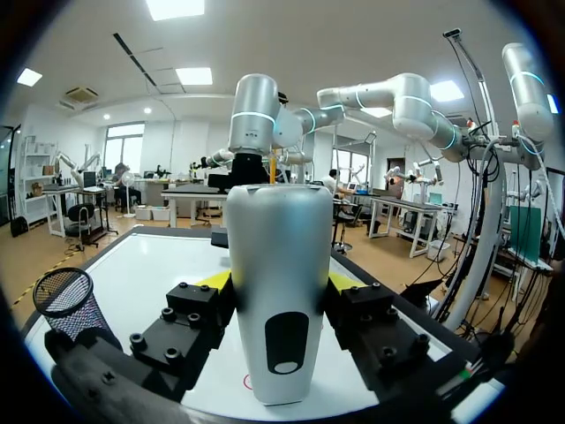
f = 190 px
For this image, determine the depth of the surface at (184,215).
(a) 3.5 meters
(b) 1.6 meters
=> a
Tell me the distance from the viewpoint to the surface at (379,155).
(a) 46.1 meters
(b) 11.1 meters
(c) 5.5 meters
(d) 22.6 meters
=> c
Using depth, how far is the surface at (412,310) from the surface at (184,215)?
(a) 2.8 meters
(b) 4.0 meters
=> b
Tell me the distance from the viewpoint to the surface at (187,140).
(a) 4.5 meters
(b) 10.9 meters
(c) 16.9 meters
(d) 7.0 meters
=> a
